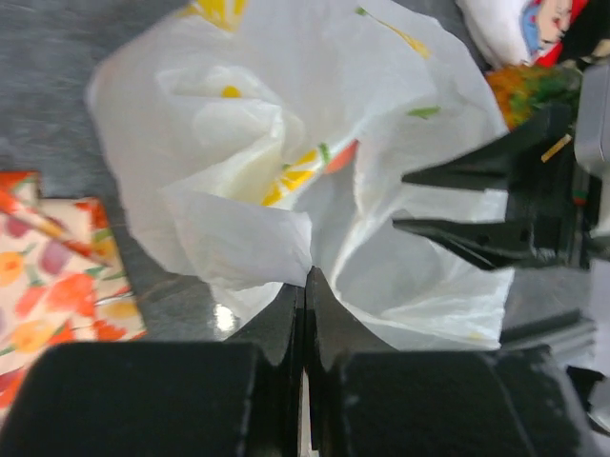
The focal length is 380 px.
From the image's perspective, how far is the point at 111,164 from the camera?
0.28 m

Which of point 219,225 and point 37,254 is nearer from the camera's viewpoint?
point 219,225

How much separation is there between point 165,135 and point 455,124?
0.697ft

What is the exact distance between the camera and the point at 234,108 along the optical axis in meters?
0.21

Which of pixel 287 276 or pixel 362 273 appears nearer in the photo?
pixel 287 276

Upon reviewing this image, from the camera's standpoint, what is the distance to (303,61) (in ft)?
0.82

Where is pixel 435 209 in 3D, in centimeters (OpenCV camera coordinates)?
(10.4, -1.7, 31.2)

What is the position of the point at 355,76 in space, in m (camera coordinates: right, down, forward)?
(0.029, -0.098, 0.239)

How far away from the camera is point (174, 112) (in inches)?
8.68

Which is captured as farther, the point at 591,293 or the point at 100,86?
the point at 591,293

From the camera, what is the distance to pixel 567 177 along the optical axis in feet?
0.63

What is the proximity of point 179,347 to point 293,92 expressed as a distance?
232 millimetres

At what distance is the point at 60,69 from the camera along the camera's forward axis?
10.75 inches

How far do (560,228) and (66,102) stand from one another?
1.102 ft

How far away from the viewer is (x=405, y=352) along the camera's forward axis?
3.4cm

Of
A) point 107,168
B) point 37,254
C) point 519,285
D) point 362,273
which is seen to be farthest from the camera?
point 519,285

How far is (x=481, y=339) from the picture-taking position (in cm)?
32.9

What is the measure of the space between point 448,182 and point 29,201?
291 mm

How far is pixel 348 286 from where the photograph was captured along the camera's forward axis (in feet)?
1.22

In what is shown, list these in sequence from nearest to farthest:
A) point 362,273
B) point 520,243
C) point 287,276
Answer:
point 287,276 → point 520,243 → point 362,273

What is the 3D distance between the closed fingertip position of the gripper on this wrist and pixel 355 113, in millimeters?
126

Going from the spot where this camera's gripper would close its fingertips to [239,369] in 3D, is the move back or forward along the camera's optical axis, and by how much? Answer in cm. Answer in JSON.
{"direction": "back", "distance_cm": 11.6}

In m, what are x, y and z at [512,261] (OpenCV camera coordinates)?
(0.118, 0.018, 0.217)

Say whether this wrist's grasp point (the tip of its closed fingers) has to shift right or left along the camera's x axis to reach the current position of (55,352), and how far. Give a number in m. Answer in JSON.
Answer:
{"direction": "left", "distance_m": 0.022}

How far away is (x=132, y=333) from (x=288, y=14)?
10.84 inches

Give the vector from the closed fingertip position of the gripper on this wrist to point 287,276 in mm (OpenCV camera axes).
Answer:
(-7, -2, -16)

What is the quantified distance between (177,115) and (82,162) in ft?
0.39
